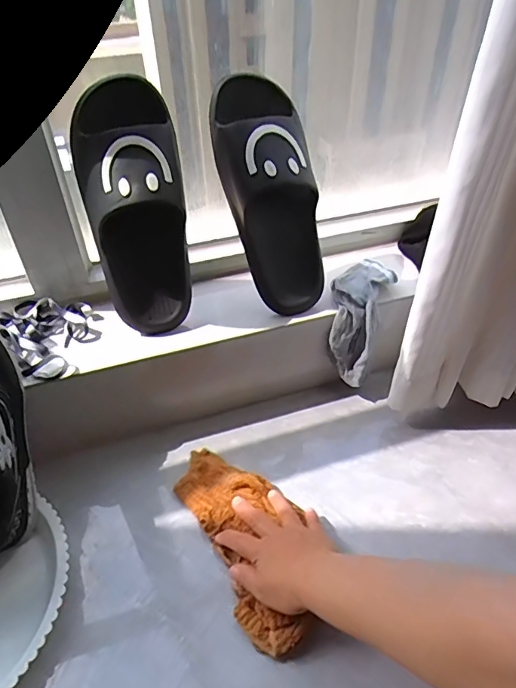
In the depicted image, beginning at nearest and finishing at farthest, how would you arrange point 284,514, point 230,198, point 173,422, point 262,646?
point 262,646 < point 284,514 < point 230,198 < point 173,422

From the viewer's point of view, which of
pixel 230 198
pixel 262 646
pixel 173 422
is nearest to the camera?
pixel 262 646

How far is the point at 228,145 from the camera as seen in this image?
22.32 inches

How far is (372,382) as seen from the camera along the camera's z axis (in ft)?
2.23

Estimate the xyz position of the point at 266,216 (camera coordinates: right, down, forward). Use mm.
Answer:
(10, -146, 567)

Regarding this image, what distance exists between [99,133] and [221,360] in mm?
317

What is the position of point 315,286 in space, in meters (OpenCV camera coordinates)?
(0.073, -0.073, 0.622)

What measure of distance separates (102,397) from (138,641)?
0.29 m

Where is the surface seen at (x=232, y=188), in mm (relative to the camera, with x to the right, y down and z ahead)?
(-30, -181, 578)

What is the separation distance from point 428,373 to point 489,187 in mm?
216

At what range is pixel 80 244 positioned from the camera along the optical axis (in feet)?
2.06

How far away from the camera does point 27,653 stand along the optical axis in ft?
1.46

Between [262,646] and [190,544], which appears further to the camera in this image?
[190,544]

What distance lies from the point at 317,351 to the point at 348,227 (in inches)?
8.17

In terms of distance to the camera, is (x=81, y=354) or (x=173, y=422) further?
(x=173, y=422)

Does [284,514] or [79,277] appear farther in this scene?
[79,277]

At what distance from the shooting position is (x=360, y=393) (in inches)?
26.59

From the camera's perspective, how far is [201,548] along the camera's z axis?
53.2cm

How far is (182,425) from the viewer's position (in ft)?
2.24

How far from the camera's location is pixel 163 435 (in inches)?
26.59

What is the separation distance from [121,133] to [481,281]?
440 millimetres

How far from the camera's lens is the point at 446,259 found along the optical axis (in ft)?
1.58

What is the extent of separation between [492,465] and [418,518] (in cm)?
12.3
